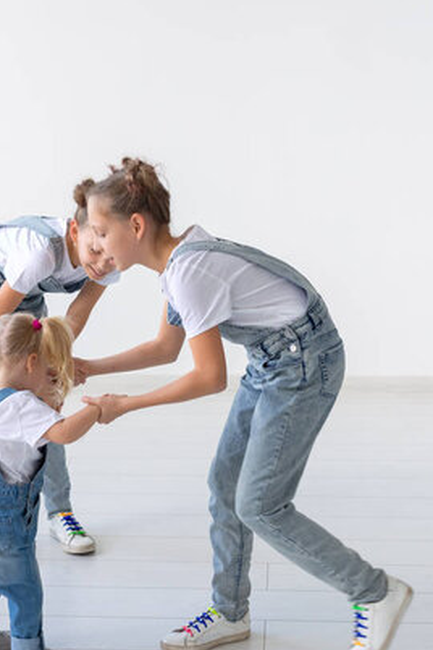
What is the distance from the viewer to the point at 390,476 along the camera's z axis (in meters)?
3.33

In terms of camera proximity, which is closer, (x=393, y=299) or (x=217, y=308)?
(x=217, y=308)

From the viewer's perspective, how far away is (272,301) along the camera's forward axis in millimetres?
2043

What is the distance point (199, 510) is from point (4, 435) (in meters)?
1.10

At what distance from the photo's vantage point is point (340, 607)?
8.04ft

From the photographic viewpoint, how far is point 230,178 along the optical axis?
4.23 meters

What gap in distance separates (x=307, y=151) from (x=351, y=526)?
5.66ft

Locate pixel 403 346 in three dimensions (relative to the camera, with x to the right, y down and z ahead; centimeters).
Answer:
(71, 8, 434)

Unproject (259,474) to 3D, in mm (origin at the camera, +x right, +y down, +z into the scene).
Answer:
(77, 271, 2059)

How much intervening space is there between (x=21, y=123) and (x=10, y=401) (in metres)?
2.37

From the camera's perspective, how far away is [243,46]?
4.15m

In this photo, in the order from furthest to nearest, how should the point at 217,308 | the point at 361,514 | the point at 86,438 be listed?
the point at 86,438, the point at 361,514, the point at 217,308

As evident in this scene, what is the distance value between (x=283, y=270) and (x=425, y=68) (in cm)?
237

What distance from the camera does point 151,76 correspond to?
13.7ft

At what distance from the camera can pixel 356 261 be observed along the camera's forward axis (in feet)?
14.0

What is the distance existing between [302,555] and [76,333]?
0.79m

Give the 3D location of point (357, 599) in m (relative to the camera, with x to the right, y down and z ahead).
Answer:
(0.27, 0.52, 2.16)

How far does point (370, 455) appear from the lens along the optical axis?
3.55 metres

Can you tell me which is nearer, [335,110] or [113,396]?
[113,396]

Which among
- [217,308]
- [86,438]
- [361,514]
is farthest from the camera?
[86,438]

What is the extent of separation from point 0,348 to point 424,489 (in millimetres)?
1564

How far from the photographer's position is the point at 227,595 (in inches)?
90.3

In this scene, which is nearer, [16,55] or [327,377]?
[327,377]
